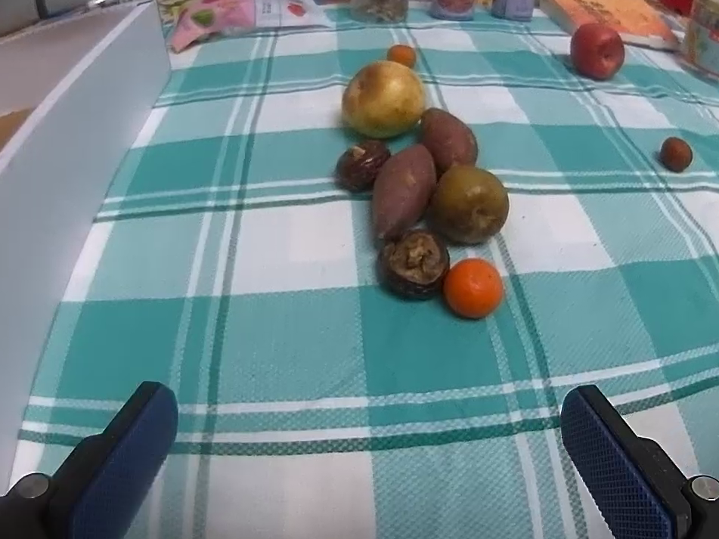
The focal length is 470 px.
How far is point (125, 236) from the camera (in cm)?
30.6
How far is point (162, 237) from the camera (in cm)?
30.4
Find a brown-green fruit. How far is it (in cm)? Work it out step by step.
Location: (470, 205)
Endpoints: (457, 242), (483, 169)
Size in the image = sqrt((483 - 457)^2 + (242 - 169)^2) = 77 px
Actual size ≈ 4.7 cm
Depth = focal length * actual size / size in the image = 470 * 4.7 / 77 = 28.7 cm
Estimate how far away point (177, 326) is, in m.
0.253
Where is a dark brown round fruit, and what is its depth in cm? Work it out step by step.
Location: (411, 267)
Endpoints: (378, 264), (449, 264)
Size in the image = 449 - 378 = 71 px
Actual size ≈ 4.0 cm
Depth = focal length * actual size / size in the image = 470 * 4.0 / 71 = 26.5 cm
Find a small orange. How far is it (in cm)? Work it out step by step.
Location: (475, 283)
Endpoints: (459, 261), (486, 315)
Size in the image = sqrt((486 - 459)^2 + (315 - 261)^2) = 60 px
Actual size ≈ 3.3 cm
Depth = focal length * actual size / size in the image = 470 * 3.3 / 60 = 25.9 cm
